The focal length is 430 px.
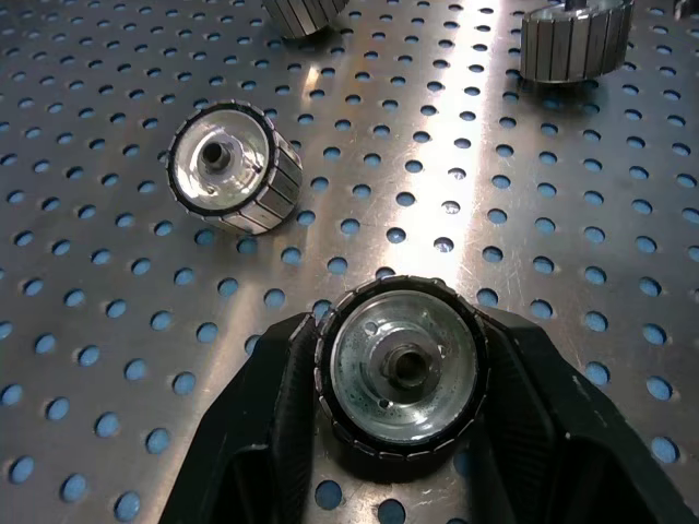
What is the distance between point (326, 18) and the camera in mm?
180

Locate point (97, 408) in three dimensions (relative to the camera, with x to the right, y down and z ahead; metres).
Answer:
(-0.067, 0.038, 0.113)

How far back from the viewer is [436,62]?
6.92 inches

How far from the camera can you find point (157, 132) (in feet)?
0.53

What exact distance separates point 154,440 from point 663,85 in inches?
8.22

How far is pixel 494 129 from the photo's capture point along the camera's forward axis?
0.500 feet

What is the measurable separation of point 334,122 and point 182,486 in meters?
0.13

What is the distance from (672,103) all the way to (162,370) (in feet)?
0.64

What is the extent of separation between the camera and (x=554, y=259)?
12.5 cm

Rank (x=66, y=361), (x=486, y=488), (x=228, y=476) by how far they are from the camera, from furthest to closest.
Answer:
(x=66, y=361), (x=486, y=488), (x=228, y=476)

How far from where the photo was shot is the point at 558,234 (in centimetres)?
12.9

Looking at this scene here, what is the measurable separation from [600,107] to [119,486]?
0.19 meters

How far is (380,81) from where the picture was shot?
0.558ft

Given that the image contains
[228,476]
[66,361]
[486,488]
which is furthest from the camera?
[66,361]

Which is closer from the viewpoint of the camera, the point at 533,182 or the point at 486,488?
the point at 486,488

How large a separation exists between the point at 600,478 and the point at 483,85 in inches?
5.69

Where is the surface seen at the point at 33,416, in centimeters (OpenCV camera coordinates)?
(-8.4, 4.0, 11.3)

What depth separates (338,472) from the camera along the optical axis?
3.85 inches

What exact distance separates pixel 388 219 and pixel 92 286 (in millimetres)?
94

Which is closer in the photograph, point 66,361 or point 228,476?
point 228,476

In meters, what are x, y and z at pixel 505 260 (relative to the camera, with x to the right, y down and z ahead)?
(0.045, -0.002, 0.125)

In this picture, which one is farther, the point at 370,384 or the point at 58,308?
the point at 58,308

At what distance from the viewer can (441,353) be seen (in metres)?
0.10
